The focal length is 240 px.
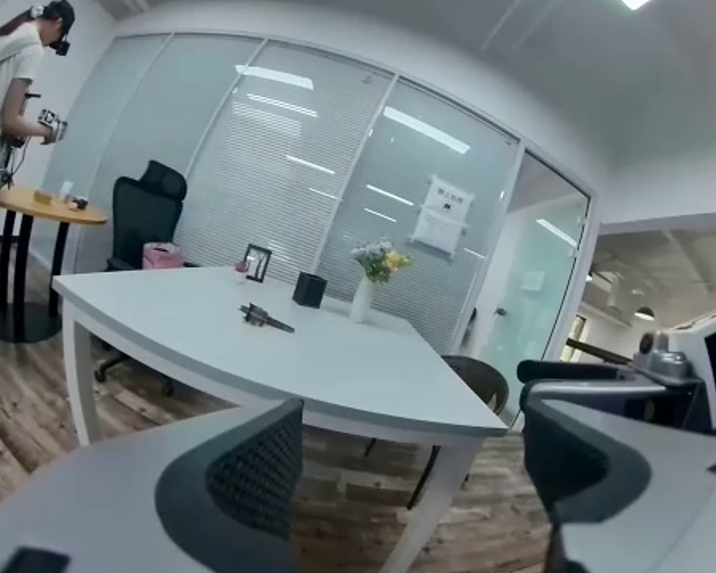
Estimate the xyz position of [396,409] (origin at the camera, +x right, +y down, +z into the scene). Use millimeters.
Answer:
(61, 215, 386)

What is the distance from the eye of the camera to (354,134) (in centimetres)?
148.4

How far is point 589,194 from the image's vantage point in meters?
1.51

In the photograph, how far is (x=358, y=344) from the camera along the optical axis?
0.69 m

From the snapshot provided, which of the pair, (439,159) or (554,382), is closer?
(554,382)

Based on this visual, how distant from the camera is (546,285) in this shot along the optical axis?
1.77 m

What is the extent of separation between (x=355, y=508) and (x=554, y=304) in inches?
84.70

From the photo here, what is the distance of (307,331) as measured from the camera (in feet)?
2.19

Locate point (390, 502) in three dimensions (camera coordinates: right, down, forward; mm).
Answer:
(98, 986, 875)

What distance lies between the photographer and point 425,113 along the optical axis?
1.47 metres

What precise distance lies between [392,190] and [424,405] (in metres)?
1.40

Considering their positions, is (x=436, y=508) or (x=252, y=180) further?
(x=252, y=180)

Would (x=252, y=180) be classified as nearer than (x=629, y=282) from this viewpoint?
Yes

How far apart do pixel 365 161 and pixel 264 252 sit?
892 millimetres

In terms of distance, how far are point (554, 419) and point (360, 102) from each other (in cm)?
193.8

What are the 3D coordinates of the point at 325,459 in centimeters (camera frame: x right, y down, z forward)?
(-20.1, 87.3, 109.4)

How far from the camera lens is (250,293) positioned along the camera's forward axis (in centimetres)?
85.8

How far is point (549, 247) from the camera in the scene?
5.685 feet

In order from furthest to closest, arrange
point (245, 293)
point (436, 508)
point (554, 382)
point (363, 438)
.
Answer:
point (363, 438) → point (245, 293) → point (436, 508) → point (554, 382)

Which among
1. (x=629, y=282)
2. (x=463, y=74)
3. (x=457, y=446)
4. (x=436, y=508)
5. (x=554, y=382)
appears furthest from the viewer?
(x=629, y=282)

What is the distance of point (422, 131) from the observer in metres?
1.49

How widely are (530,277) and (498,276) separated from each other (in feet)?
1.16

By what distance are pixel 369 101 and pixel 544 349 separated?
2.47 metres
